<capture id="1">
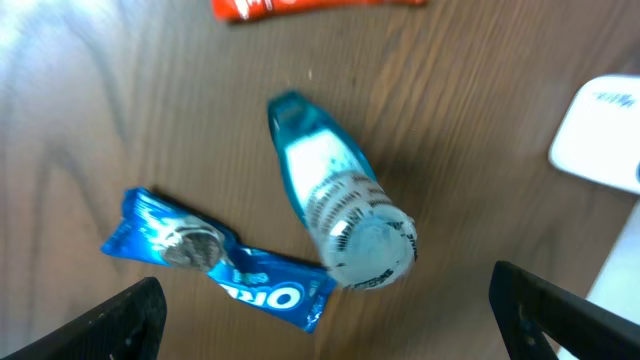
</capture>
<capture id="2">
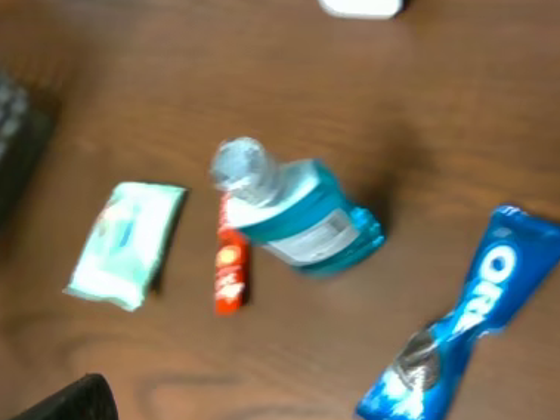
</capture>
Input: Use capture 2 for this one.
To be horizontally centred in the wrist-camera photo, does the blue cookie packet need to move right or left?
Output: left
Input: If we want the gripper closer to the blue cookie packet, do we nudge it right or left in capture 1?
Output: left
